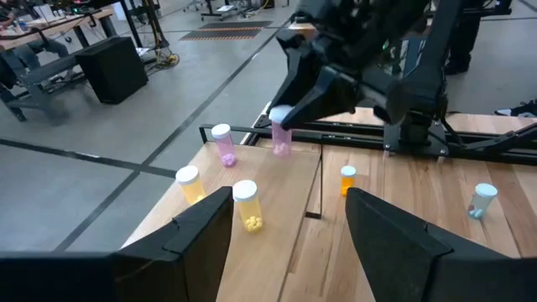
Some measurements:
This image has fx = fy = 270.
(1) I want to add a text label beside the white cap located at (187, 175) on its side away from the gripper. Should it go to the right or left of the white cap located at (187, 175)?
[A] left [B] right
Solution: A
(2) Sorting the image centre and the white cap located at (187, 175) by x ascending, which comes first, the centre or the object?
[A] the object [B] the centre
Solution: A
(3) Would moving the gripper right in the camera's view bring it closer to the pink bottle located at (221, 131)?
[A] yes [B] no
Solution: B
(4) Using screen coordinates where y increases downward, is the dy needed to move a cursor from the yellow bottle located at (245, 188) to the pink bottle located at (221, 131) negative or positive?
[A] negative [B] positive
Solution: A
